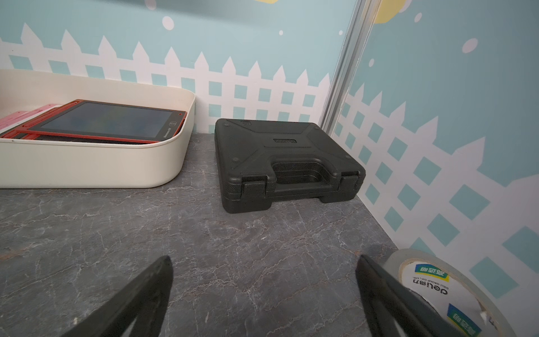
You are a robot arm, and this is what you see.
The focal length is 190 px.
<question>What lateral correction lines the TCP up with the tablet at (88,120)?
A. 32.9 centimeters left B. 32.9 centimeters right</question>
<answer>A</answer>
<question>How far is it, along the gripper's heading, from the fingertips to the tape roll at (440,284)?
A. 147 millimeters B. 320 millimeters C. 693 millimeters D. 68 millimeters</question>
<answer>D</answer>
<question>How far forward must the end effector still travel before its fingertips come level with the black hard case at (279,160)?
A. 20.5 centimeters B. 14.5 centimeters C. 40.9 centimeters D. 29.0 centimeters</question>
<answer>A</answer>
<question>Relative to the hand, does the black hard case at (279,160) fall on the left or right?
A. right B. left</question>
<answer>A</answer>
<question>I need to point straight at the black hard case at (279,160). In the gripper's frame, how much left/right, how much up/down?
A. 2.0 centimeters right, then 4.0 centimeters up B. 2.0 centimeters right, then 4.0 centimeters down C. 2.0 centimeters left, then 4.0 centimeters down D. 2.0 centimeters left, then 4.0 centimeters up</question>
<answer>B</answer>
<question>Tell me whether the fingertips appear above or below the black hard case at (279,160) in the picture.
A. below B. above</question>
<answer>A</answer>
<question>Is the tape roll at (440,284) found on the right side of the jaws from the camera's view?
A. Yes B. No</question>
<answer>A</answer>
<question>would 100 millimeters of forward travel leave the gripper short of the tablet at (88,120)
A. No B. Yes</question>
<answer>B</answer>
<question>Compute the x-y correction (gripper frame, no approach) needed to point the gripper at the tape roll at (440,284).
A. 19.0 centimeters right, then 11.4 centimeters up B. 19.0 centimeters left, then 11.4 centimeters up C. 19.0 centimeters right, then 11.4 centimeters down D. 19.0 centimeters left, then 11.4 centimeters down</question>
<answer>C</answer>
